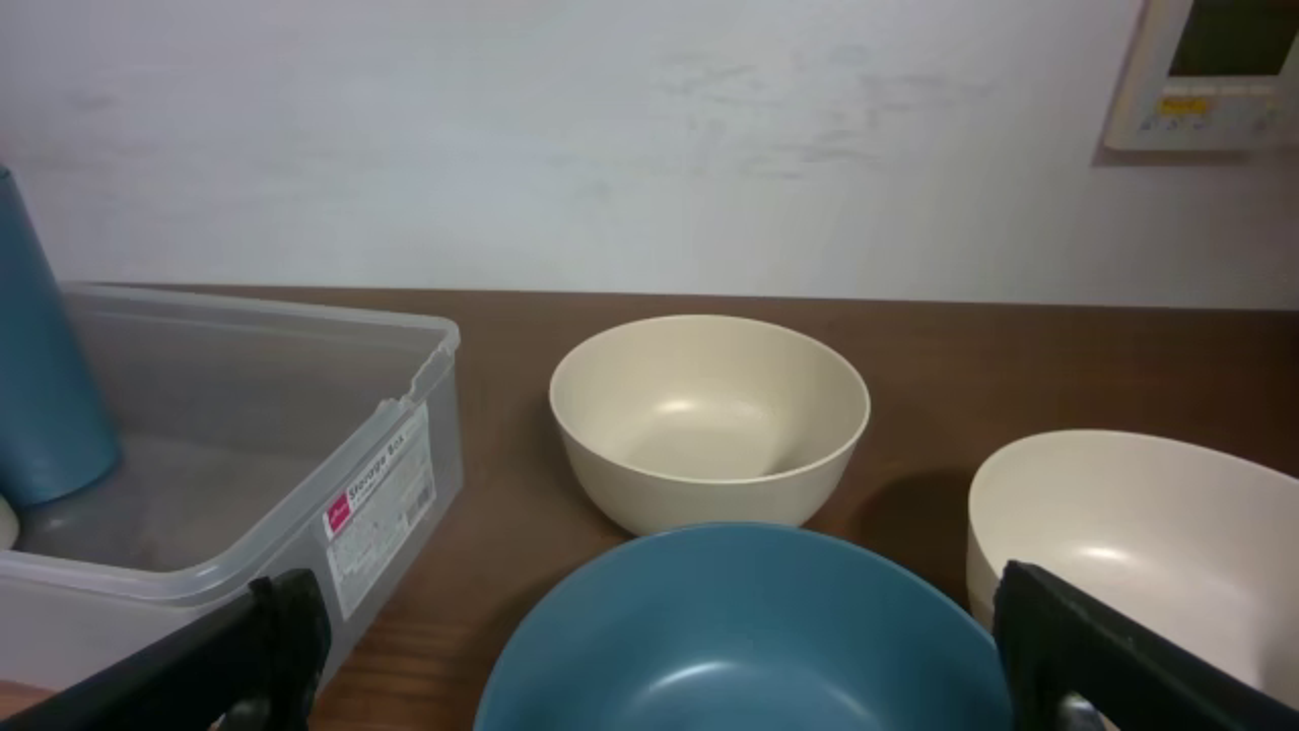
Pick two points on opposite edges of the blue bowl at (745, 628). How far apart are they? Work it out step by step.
Real size ≈ 15.2 cm
Edge pixels: (520, 627), (977, 627)
Size in the image = 977 - 520 = 457 px
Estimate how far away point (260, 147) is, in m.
0.593
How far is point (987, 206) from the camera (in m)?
0.581
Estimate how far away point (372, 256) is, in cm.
63.8
